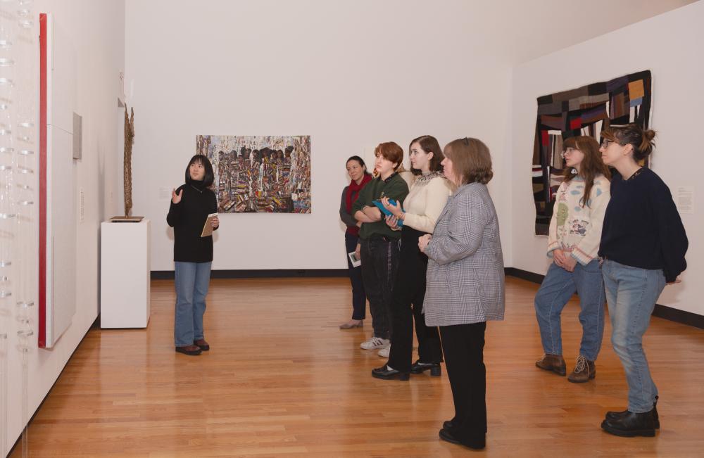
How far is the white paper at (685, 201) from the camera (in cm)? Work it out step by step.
Edge pixels: (684, 186), (684, 213)
Actual size ≈ 28.9 cm
Size in pixels = 213 − 186 = 27 px
Focal length ≈ 690 px
Distance from the camera = focal length × actual size / size in pixels = 690 × 28.9 / 27 = 738.6 cm
